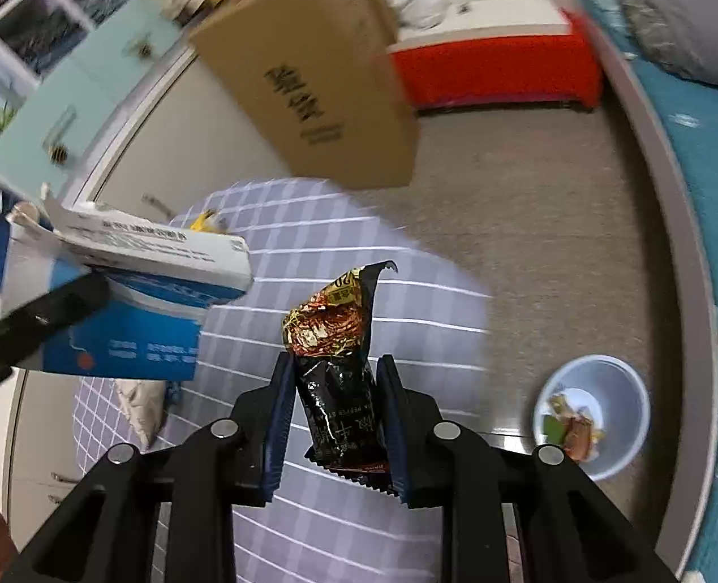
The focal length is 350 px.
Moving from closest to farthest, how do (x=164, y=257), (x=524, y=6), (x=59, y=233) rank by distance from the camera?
(x=59, y=233), (x=164, y=257), (x=524, y=6)

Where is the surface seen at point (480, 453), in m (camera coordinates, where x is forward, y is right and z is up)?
(0.070, 0.028, -0.037)

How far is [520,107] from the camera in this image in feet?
3.873

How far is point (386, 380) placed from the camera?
0.340 feet

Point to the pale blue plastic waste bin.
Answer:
[613, 410]

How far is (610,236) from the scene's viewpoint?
0.867m

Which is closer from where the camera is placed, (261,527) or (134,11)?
(261,527)

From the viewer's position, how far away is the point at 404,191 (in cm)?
123.7

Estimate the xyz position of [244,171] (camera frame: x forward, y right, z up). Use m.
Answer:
(1.093, -0.386, 0.408)

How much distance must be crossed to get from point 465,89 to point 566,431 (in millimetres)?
1190

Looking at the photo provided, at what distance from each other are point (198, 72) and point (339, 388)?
44.25 inches

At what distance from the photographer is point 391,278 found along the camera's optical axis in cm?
29.8

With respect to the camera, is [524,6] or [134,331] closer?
[134,331]

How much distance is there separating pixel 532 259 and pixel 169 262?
40.16 inches

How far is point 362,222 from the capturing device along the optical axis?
0.336 meters

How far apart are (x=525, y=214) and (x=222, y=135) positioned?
1.006 m

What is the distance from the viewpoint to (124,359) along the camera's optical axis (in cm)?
15.0

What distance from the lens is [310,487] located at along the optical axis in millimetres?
247
